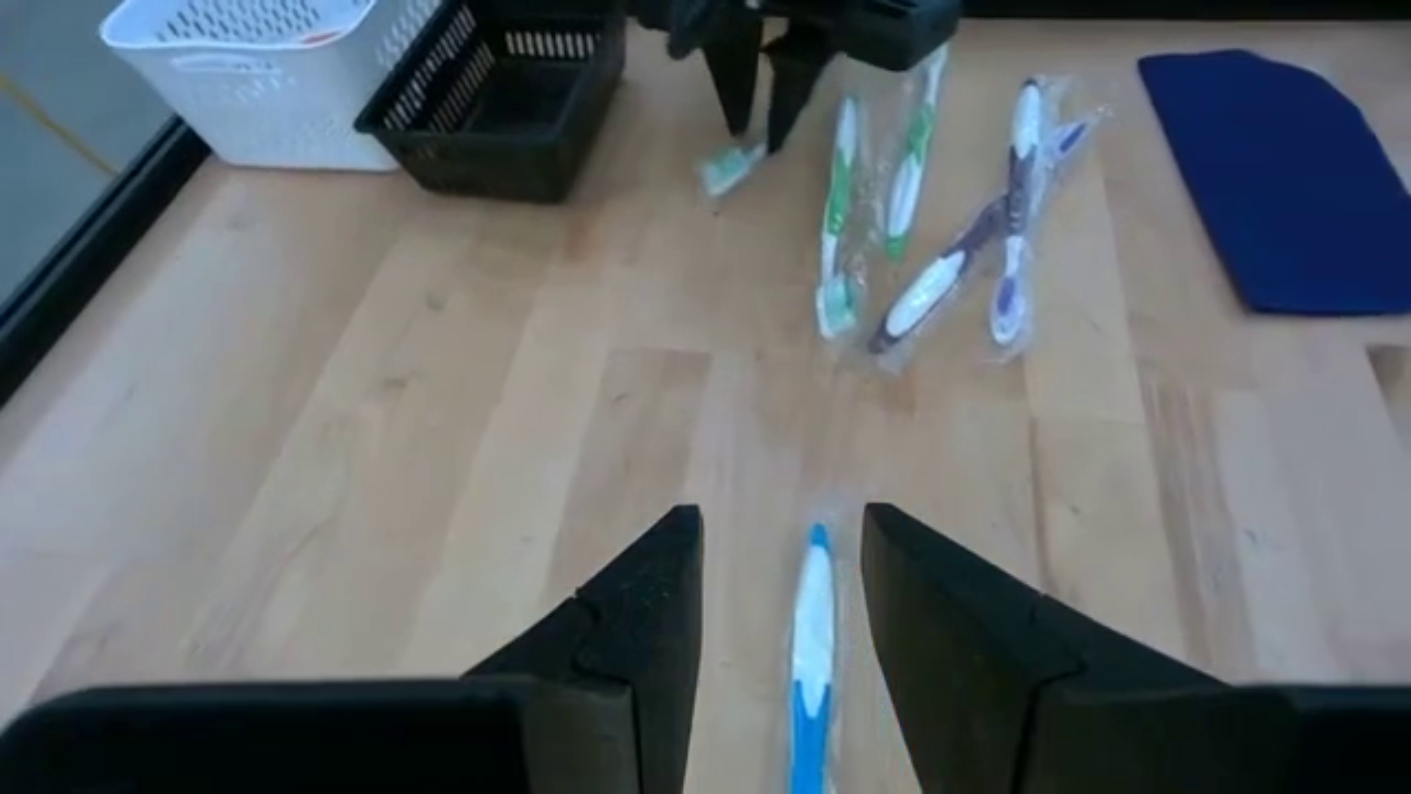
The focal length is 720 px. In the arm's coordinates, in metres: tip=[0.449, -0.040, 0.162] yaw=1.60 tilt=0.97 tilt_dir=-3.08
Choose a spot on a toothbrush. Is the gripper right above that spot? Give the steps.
Toothbrush: at (810, 682)
Spot straight below the gripper: (768, 739)
Gap right in the image ~ 0.016 m
Gap up in the image ~ 0.019 m
Image right, in the arm's axes = (cos(yaw), sin(yaw)) = (cos(1.60), sin(1.60)) = (-0.029, 1.000)
Image up, in the arm's axes = (-sin(yaw), cos(yaw)) = (-1.000, -0.029)
Move = gap right * image right + gap up * image up = 0.016 * (-0.029, 1.000) + 0.019 * (-1.000, -0.029) = (-0.019, 0.015) m
Goal = tip + move = (0.449, -0.040) + (-0.019, 0.015) = (0.430, -0.025) m
Distance to move = sqrt((-0.019)**2 + 0.015**2) = 0.024 m
Lined up (within 0.02 m)? 0.024 >= 0.02, so no
